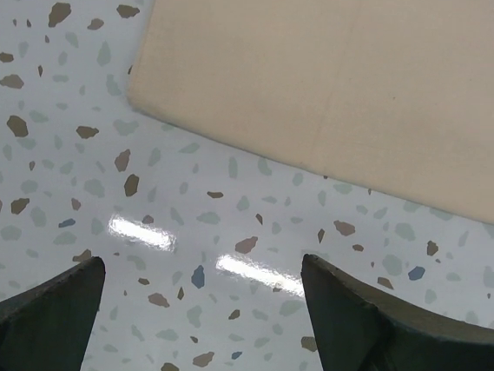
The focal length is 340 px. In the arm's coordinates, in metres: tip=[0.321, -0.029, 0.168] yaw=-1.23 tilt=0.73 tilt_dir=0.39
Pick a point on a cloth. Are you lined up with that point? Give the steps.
Cloth: pixel (365, 89)
Where the gripper would land, going straight down: (216, 212)
Error right in the picture: about 0.126 m
Error up in the picture: about 0.107 m
Picture right, in the arm's axes = (cos(yaw), sin(yaw)) = (cos(-1.23), sin(-1.23)) = (0.334, -0.942)
Picture up, in the arm's axes = (-sin(yaw), cos(yaw)) = (0.942, 0.334)
Move = error right * picture right + error up * picture up = 0.126 * (0.334, -0.942) + 0.107 * (0.942, 0.334) = (0.143, -0.083) m
Goal = tip + move = (0.321, -0.029) + (0.143, -0.083) = (0.464, -0.112) m
Length of the move = sqrt(0.143^2 + (-0.083)^2) = 0.165 m
Lined up (within 0.02 m)? 0.165 >= 0.02, so no
